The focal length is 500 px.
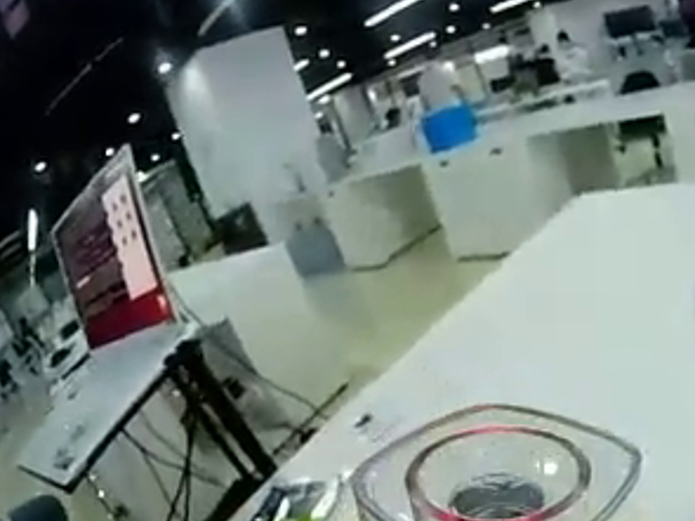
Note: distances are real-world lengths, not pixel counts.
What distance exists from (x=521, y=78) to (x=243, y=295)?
467.3 centimetres

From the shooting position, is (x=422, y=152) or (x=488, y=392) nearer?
(x=488, y=392)

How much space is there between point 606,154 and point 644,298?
2.880 m

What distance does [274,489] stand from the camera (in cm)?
53.4

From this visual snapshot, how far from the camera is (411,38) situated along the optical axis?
222.77 inches

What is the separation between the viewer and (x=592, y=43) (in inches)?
198.17

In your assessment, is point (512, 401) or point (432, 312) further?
point (432, 312)

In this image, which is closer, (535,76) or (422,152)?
(422,152)

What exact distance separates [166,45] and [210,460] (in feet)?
12.886

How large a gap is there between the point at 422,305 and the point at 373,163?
1.337 metres

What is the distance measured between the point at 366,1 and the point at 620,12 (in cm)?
279.5

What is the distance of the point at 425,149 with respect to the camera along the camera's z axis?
3323 mm

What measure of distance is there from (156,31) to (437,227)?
313.7 cm

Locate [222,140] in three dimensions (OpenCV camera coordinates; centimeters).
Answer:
(-125.6, -115.9, 466.5)

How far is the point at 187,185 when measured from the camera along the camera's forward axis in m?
5.733

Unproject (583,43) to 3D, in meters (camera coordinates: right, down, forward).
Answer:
(2.548, -2.685, 5.061)

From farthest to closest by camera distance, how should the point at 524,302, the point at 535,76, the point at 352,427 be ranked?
the point at 535,76 > the point at 524,302 > the point at 352,427

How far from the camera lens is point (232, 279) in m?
2.031

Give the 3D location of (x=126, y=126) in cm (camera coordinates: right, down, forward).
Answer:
(-276.3, -164.1, 547.8)

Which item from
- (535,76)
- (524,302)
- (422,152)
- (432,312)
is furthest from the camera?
(535,76)

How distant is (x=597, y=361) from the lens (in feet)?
1.550

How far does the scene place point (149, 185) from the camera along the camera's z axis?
18.733 feet

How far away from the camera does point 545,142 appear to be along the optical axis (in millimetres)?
2615
